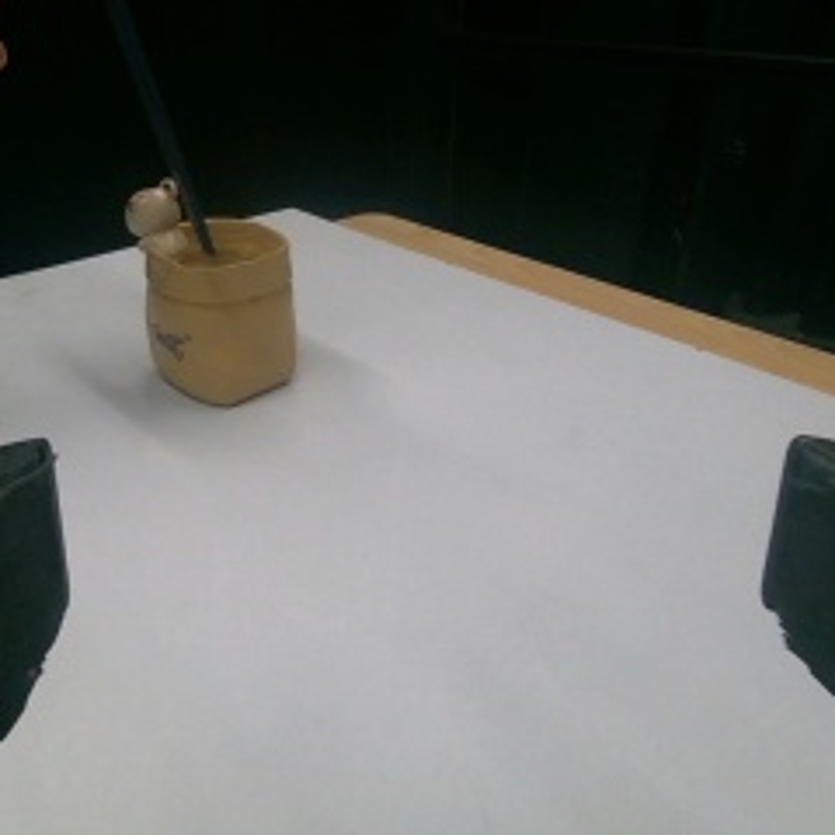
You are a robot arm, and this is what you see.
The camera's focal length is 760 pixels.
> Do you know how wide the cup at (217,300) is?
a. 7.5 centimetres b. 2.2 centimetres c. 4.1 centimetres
a
